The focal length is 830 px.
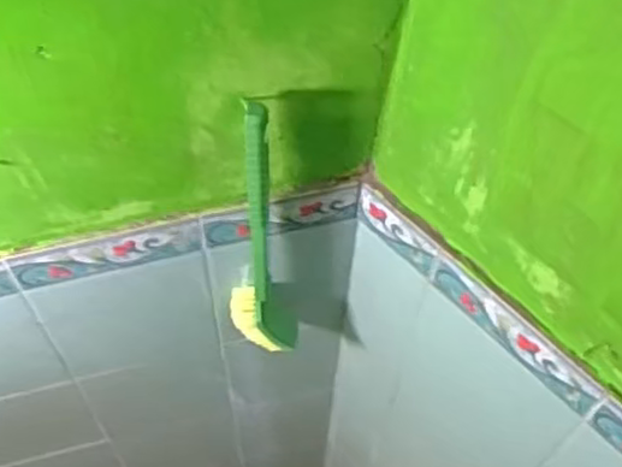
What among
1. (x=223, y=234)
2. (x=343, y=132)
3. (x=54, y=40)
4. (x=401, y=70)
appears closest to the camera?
(x=54, y=40)

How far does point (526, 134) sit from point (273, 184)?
28.3cm

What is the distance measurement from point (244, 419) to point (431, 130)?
77.9 cm

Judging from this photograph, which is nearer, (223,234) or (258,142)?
(258,142)

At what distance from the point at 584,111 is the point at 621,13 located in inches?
3.29

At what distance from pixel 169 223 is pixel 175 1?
0.30 metres

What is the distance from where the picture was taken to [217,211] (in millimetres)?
862

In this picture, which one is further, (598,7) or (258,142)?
(258,142)

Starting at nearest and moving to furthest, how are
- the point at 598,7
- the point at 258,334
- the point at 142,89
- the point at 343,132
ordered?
the point at 598,7 < the point at 142,89 < the point at 343,132 < the point at 258,334

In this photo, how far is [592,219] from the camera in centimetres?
65.8

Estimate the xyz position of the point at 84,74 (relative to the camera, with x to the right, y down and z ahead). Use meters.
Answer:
(-0.180, -0.127, 0.650)

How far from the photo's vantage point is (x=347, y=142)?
83.4 centimetres

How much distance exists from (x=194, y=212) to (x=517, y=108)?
354 mm

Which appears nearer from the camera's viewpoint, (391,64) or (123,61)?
(123,61)

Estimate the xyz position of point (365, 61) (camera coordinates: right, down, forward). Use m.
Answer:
(0.047, -0.150, 0.731)

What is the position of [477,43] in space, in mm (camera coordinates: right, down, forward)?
(128, -146, 649)

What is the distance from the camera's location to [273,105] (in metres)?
0.76

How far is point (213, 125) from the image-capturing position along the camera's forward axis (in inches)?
29.16

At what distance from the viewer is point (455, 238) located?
0.82 meters

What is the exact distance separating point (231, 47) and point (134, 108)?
104mm

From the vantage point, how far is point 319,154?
0.84m

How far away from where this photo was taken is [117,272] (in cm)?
91.7

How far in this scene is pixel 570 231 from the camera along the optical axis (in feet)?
2.25
